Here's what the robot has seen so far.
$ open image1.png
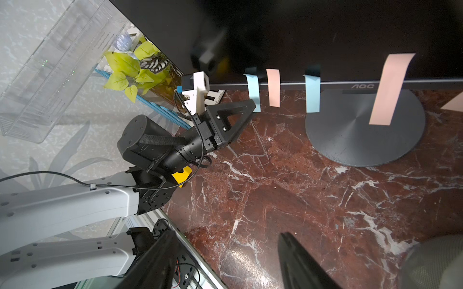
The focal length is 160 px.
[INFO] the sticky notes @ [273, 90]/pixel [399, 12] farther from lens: the sticky notes @ [273, 90]
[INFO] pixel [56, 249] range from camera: 10.4 in
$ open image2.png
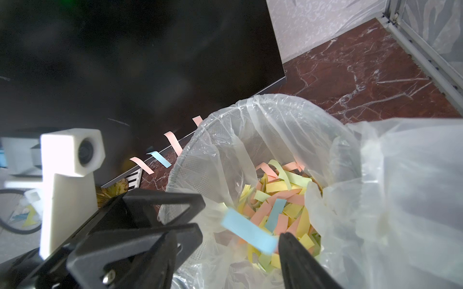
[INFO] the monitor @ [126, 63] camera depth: 9.6 in
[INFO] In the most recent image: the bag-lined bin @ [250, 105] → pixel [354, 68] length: 16.2 in
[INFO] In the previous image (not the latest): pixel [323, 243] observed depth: 12.4 in
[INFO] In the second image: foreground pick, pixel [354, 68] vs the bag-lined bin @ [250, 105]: the bag-lined bin @ [250, 105]
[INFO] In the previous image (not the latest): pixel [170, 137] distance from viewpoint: 10.8 in
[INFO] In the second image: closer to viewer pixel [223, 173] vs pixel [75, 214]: pixel [75, 214]
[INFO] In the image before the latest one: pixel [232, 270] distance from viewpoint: 15.1 in
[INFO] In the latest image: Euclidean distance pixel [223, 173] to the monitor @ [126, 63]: 8.7 in
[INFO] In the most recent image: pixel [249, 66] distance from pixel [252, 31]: 2.2 in
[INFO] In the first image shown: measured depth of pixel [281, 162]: 16.1 in
